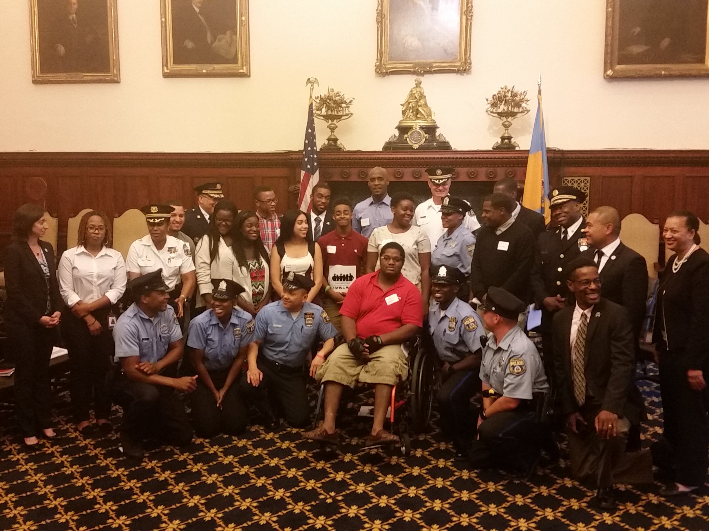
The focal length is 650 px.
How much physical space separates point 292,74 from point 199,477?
19.2 feet

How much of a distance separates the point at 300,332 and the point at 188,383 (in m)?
0.91

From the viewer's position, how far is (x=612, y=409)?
3.70 metres

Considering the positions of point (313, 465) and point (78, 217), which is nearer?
point (313, 465)

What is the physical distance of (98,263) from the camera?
4811mm

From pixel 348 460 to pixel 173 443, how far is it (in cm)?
126

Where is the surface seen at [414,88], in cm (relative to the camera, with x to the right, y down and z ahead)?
(74, -218, 806)

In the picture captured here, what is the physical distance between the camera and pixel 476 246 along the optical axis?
5.28 metres

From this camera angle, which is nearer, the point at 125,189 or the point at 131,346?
the point at 131,346

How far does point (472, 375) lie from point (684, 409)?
1308mm

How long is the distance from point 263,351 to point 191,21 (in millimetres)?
5262

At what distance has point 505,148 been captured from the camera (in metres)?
8.01

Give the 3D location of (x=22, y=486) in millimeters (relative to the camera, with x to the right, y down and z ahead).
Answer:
(-2040, 1361, 3939)

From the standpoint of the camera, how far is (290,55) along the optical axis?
8.45 meters

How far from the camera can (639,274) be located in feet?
13.5

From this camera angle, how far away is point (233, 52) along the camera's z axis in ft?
27.6

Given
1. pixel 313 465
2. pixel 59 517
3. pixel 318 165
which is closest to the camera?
pixel 59 517

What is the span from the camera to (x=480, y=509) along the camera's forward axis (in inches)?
147

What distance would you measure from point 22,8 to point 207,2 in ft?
8.40

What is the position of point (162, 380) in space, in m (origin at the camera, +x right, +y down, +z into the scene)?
(-1.35, 0.80, 4.52)

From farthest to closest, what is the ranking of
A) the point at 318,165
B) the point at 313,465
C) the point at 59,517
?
1. the point at 318,165
2. the point at 313,465
3. the point at 59,517

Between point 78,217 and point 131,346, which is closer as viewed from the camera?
point 131,346

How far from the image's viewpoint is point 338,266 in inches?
216
